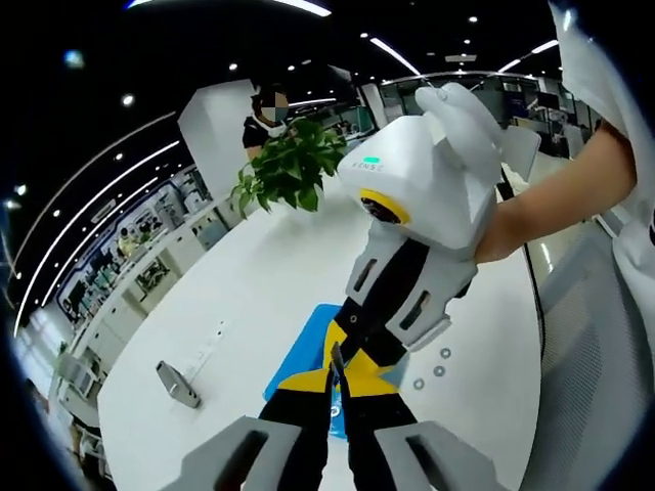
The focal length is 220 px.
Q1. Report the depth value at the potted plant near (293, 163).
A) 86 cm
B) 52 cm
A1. B)

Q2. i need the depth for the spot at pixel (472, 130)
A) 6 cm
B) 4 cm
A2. A)

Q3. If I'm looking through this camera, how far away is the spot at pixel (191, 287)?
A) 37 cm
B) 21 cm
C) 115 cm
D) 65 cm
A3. D)

